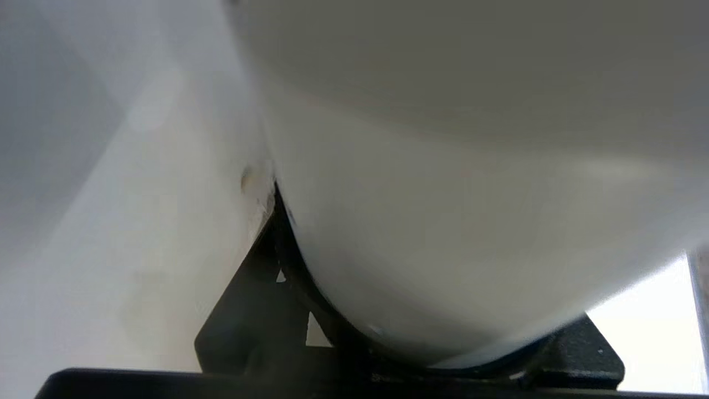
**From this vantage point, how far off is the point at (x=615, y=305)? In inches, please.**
~9.2in.

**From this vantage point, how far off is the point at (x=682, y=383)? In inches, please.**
~8.6in.

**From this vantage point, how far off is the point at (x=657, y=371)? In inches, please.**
~8.6in.

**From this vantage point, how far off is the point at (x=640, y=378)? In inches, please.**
~8.6in.

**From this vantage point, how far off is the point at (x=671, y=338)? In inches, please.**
~8.9in.

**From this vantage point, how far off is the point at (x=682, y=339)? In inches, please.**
~8.8in.

